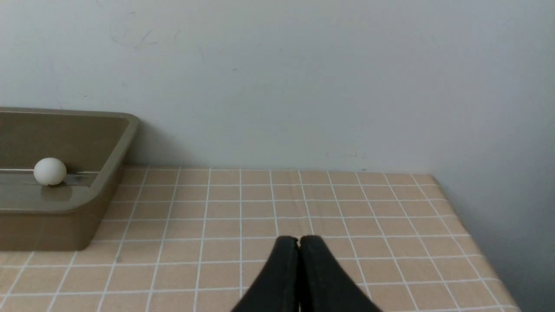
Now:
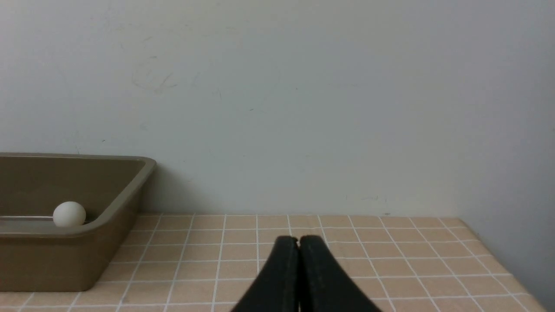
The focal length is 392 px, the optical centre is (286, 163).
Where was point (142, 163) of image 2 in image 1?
[126, 121]
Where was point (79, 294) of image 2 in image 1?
[75, 253]
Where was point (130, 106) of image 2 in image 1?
[110, 61]
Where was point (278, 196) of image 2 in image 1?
[261, 152]
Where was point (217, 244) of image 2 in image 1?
[203, 201]
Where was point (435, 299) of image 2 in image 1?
[397, 259]
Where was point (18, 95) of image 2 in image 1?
out of view
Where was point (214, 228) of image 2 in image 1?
[200, 183]
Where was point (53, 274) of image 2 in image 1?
[50, 238]
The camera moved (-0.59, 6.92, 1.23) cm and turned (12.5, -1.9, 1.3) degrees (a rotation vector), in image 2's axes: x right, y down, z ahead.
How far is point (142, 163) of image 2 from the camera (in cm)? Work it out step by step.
Match in image 1: (126, 121)
Lens distortion: small
Corrected for the turn = (126, 121) rotated by (-12.5, 1.9, -1.3) degrees = (141, 210)
Shift in y = 210 - 163 = 47 px
Pixels from centre = 210 - 163 = 47 px
Depth = (focal length · move down - pixels from centre · move ahead) / shift = (392 · 6.92 - 47 · 1.23) / 47 = (2712.64 - 57.81) / 47 = 2654.83 / 47 = 56.5 cm
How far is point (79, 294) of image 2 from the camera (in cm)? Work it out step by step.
Match in image 1: (75, 253)
Lens distortion: small
Corrected for the turn = (75, 253) rotated by (-12.5, 1.9, -1.3) degrees = (79, 352)
Shift in y = 352 - 294 = 58 px
Pixels from centre = 352 - 163 = 189 px
Depth = (focal length · move down - pixels from centre · move ahead) / shift = (392 · 6.92 - 189 · 1.23) / 58 = (2712.64 - 232.47) / 58 = 2480.17 / 58 = 42.8 cm
